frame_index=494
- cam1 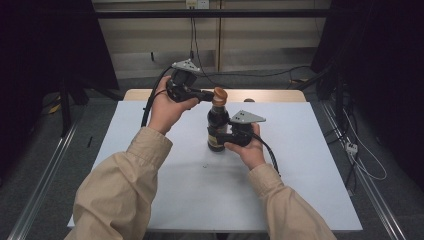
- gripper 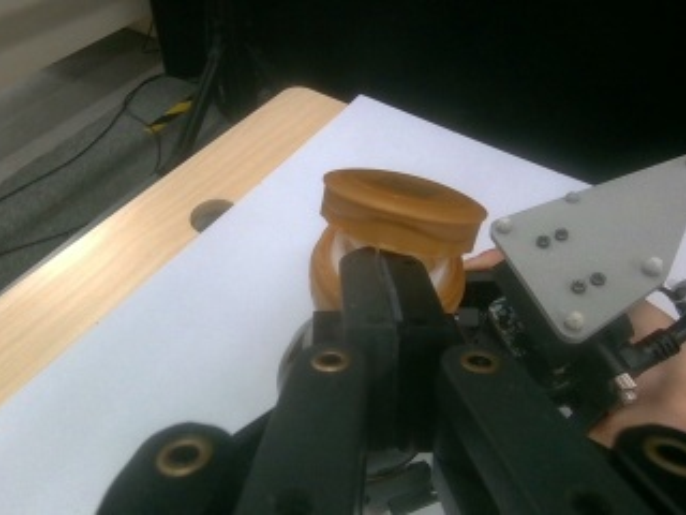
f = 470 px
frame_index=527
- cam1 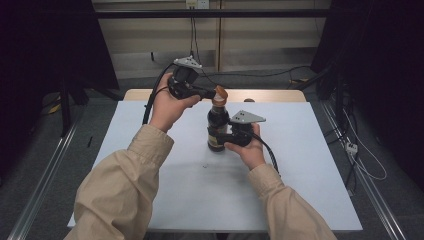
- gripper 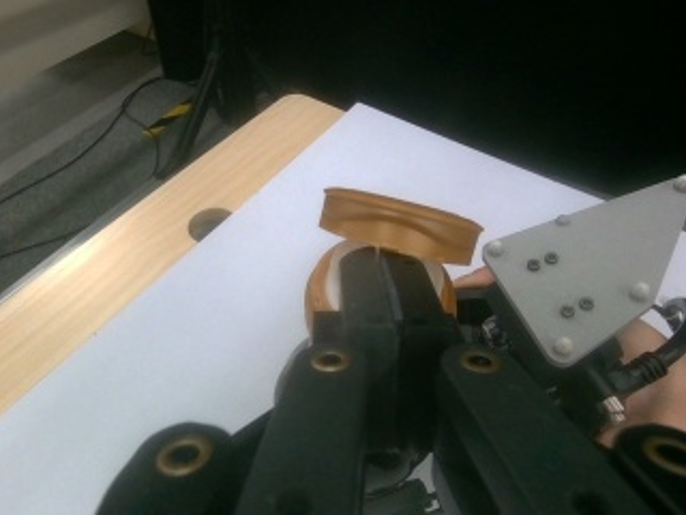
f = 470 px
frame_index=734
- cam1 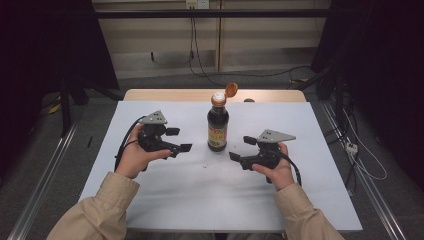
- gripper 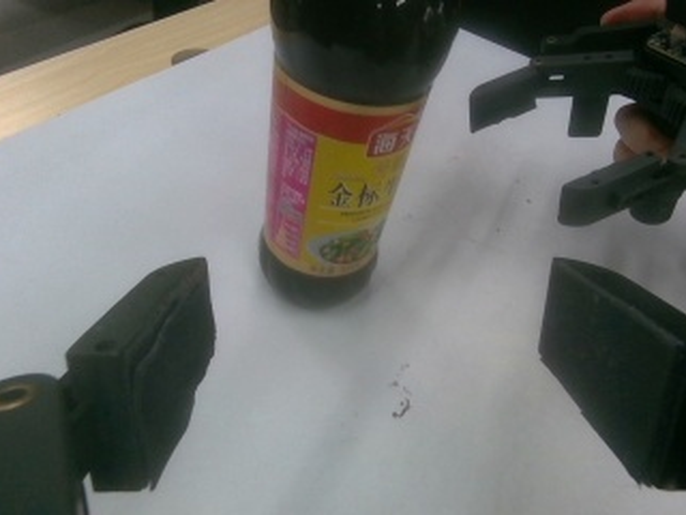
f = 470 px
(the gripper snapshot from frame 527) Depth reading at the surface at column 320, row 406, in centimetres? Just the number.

6.2

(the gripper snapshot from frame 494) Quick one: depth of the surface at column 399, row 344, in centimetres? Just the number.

8.1

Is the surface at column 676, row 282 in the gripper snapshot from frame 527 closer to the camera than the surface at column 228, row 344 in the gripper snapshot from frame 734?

No

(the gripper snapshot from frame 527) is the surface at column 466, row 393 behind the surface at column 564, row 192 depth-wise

No

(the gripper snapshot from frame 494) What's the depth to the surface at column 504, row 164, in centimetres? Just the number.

52.4

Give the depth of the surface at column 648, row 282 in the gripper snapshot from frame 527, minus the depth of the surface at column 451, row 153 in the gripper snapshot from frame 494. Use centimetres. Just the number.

-37.9

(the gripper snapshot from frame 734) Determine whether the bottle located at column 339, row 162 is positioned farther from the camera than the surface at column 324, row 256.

No

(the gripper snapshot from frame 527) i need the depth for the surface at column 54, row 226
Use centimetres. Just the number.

132.9

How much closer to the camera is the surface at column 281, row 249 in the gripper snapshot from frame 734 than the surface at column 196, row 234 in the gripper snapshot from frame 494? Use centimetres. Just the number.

23.3

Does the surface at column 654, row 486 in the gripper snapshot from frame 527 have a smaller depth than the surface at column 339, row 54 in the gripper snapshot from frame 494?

Yes

